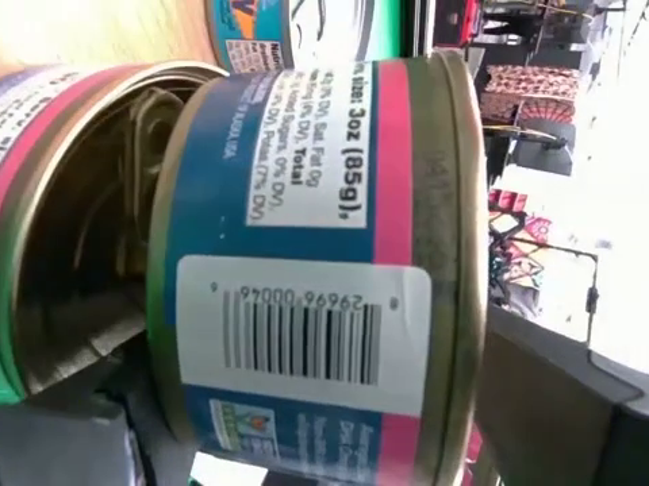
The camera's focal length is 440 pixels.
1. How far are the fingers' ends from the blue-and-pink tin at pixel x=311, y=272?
About 4.7 centimeters
